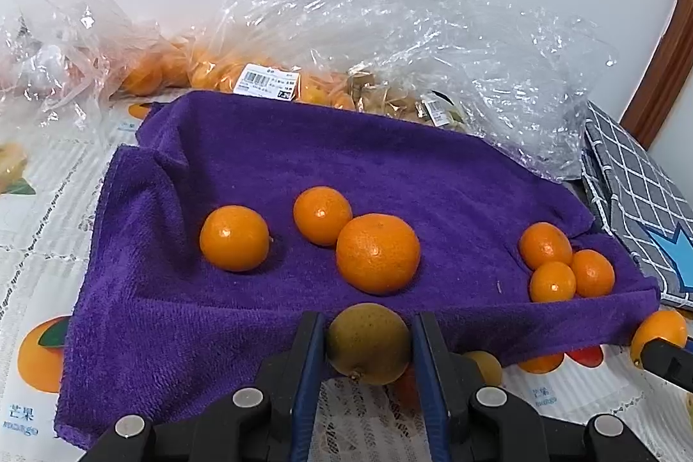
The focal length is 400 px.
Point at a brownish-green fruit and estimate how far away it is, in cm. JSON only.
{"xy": [368, 337], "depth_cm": 11.3}
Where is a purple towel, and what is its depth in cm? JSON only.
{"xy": [166, 331], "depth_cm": 11.8}
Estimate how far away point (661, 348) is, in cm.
16.0
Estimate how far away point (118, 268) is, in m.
0.132
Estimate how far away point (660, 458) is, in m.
0.157
